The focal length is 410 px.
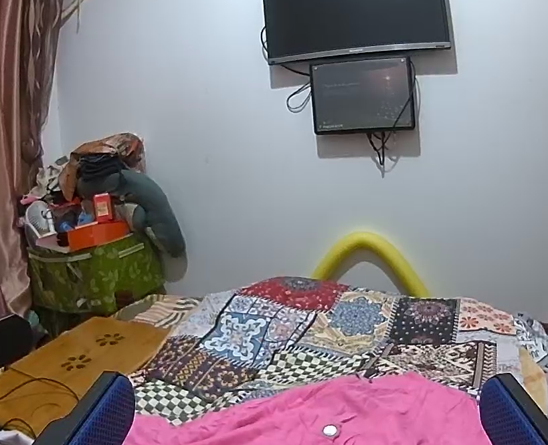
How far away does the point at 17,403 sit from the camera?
0.688 m

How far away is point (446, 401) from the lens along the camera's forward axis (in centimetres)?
47.8

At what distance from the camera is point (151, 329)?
106.3 cm

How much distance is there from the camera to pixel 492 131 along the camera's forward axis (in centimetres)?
141.4

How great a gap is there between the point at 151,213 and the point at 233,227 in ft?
1.267

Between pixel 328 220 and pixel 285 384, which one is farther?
pixel 328 220

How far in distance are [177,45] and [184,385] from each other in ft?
5.322

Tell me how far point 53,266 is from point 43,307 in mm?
256

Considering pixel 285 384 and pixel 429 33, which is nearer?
pixel 285 384

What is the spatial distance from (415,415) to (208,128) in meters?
1.613

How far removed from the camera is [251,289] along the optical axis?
1032 millimetres

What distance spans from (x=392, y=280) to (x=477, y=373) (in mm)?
1090

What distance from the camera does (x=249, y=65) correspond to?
171.9cm

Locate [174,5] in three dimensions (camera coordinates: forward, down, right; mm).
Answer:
(1794, -1073, -500)

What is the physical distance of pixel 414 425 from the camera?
444 millimetres

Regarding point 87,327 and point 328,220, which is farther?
point 328,220

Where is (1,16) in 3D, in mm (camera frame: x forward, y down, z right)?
(1681, -1158, -1489)

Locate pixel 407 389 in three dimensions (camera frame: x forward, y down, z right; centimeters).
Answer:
(52.1, 23.2, 18.6)

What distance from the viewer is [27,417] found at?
2.120ft

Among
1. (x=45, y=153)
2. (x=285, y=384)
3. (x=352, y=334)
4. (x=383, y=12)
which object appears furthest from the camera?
(x=45, y=153)

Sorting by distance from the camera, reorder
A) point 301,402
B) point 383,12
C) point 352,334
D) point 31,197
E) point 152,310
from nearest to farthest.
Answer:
point 301,402 → point 352,334 → point 152,310 → point 383,12 → point 31,197

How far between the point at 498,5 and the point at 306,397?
1590mm

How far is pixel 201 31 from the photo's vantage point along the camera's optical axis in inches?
69.60
